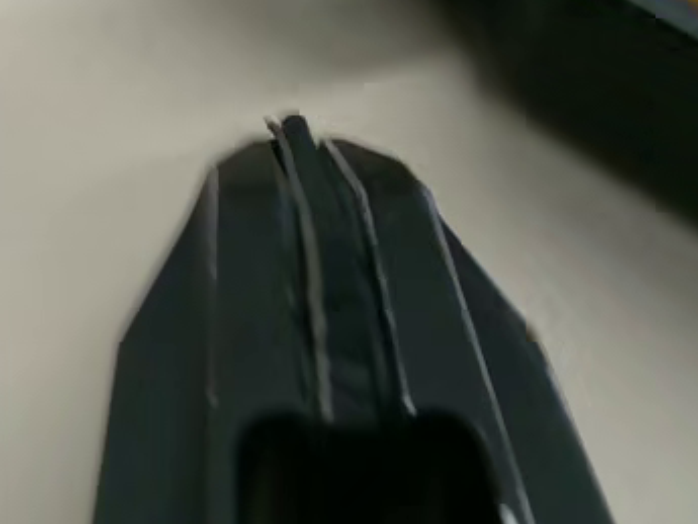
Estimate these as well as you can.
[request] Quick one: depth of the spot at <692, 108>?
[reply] The spot at <692, 108> lies at roughly 9.6 centimetres from the camera.
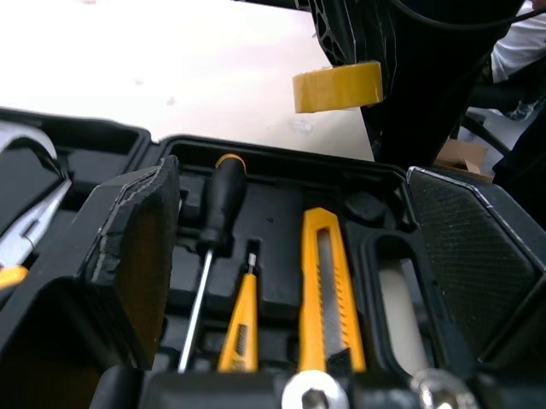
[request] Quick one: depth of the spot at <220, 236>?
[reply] The spot at <220, 236> lies at roughly 19.5 centimetres from the camera.
